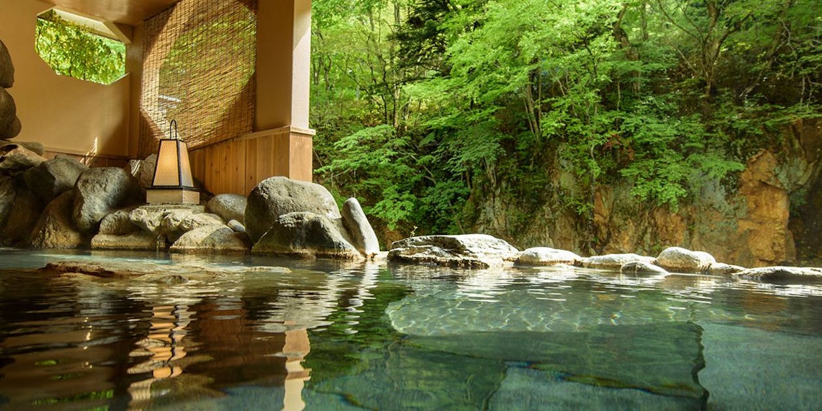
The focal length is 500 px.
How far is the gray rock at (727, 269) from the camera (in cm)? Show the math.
Endpoints: (709, 268), (745, 268)
Real size ≈ 33.8 cm
Size in pixels = 745 − 709 = 36 px
Distance = focal length × real size / size in pixels = 500 × 33.8 / 36 = 469.4 cm
